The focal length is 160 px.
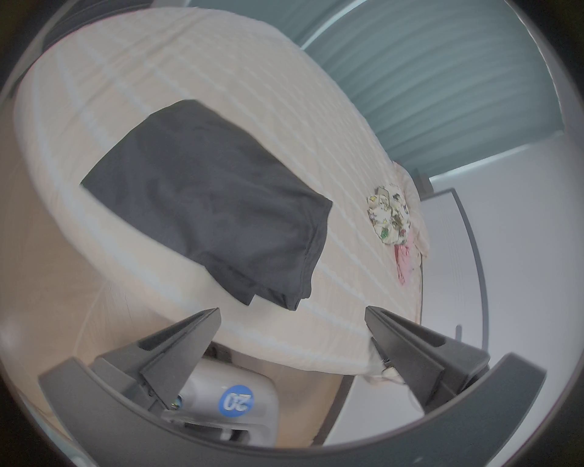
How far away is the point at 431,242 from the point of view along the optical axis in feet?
3.18

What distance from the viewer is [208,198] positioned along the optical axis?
0.17 m

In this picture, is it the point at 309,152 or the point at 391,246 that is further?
the point at 391,246

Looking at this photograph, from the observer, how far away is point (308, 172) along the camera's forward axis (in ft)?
1.06

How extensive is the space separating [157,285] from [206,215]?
0.304 ft

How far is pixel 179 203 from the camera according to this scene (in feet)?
0.48

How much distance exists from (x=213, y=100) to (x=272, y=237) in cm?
26.7

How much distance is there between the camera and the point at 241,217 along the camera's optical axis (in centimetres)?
18.6

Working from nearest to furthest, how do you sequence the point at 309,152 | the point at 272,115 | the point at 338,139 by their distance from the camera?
the point at 272,115
the point at 309,152
the point at 338,139

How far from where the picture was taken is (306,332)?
0.758ft

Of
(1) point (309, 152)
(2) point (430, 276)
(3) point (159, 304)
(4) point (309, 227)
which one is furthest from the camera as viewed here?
(2) point (430, 276)

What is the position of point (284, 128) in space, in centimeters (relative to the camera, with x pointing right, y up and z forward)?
(-1.6, 23.5, 30.9)

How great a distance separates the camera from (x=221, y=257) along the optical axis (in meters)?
0.17

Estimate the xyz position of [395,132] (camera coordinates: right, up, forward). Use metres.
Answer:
(1.003, 0.984, 1.190)

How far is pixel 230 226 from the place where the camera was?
176 millimetres

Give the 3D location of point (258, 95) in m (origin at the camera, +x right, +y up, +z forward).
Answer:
(-0.075, 0.315, 0.284)

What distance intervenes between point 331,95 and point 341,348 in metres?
1.01

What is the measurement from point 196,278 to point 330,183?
33.9 cm

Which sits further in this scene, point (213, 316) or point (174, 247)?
point (174, 247)

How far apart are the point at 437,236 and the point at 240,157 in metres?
1.43

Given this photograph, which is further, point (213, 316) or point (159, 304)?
point (159, 304)

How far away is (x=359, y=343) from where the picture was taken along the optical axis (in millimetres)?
319

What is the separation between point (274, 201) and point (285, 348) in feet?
0.72
